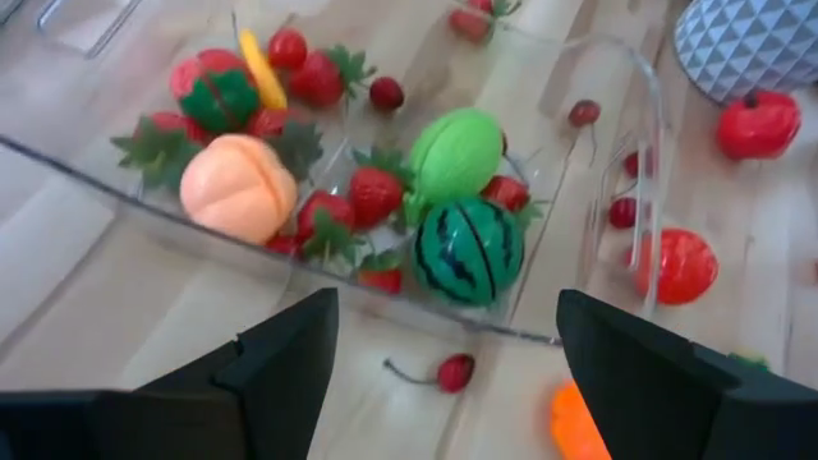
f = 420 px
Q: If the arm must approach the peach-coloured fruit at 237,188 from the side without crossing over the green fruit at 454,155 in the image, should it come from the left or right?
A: left
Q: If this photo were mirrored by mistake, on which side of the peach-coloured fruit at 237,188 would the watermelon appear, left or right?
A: left
